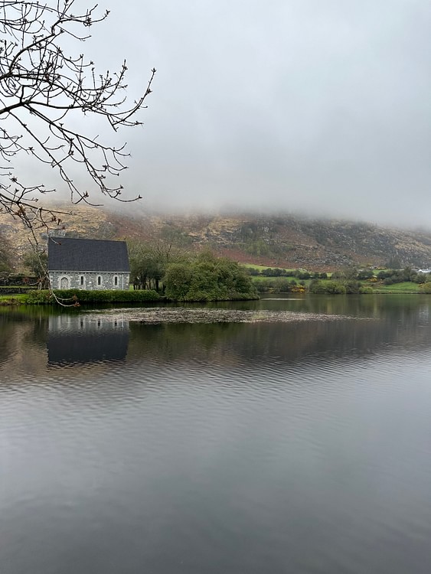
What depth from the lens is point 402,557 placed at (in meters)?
6.52

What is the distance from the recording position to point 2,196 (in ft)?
13.6

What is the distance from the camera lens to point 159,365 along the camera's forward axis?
19.3 metres

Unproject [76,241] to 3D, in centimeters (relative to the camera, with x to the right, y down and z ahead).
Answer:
(-2181, -717, 6850)

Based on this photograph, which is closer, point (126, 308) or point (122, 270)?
point (126, 308)

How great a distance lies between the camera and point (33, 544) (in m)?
6.81

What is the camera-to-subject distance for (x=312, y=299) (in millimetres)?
77125

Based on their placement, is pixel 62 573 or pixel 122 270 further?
pixel 122 270

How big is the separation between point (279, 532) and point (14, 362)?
16.3m

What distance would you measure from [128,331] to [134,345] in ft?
20.2

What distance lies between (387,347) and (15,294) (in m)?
50.2

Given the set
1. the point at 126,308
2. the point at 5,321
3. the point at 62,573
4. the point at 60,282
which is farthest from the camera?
the point at 60,282

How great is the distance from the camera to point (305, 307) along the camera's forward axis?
56688mm

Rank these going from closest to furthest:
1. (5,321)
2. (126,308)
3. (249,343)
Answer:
(249,343) → (5,321) → (126,308)

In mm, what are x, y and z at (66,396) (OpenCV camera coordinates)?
(-4969, 3650, 14562)

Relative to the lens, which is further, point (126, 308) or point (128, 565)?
point (126, 308)

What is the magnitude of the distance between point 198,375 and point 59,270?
51500mm

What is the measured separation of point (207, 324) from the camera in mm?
34938

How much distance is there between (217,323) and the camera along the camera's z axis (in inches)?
1425

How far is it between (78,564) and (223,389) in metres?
9.35

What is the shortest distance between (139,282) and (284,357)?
2343 inches

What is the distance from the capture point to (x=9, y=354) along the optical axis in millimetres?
21625

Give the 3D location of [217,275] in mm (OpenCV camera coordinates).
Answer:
(357, -1726, 67688)
